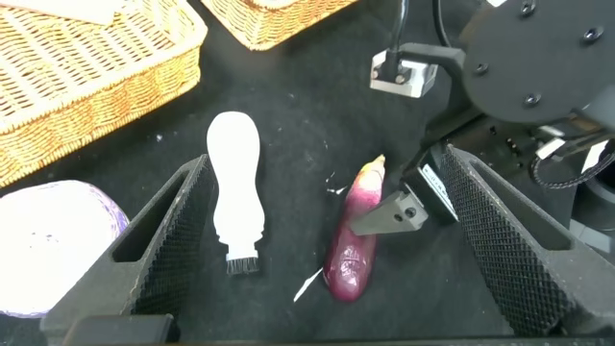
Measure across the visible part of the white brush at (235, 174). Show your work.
True span ≈ 14.9 cm
Endpoints: (230, 111), (244, 272)
Apparent span = √((244 − 230)² + (272 − 111)²) = 162 px
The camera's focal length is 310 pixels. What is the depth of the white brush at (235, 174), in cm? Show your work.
Distance from the camera = focal length × true span ÷ apparent span = 310 × 14.9 ÷ 162 = 28.5 cm
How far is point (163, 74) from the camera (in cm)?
28.0
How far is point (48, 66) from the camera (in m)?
0.282
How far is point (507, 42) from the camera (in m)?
0.144
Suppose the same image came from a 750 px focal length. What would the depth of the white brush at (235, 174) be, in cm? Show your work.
Distance from the camera = focal length × true span ÷ apparent span = 750 × 14.9 ÷ 162 = 69.0 cm
